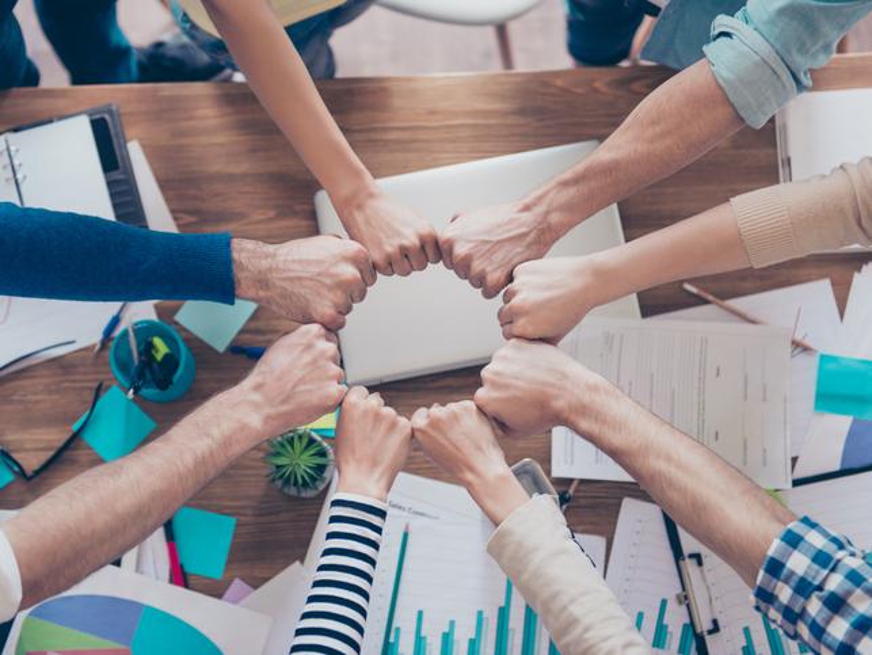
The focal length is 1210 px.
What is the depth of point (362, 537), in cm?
129.1
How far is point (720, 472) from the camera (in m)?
1.29
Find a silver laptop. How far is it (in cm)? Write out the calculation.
Location: (437, 293)
Edge pixels: (345, 369), (594, 141)
Span in the image = √((594 - 345)² + (369 - 141)²) = 338 px
Physical span ≈ 39.4 cm
Depth = focal length · physical span / span in the image = 1210 · 39.4 / 338 = 141.0 cm
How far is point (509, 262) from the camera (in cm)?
141.3
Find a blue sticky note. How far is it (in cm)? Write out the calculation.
Location: (115, 426)
Edge pixels: (90, 445), (139, 408)
Span in the image = √((139 - 90)² + (445 - 408)²) = 61 px
Physical span ≈ 7.1 cm
Depth = focal length · physical span / span in the image = 1210 · 7.1 / 61 = 140.8 cm
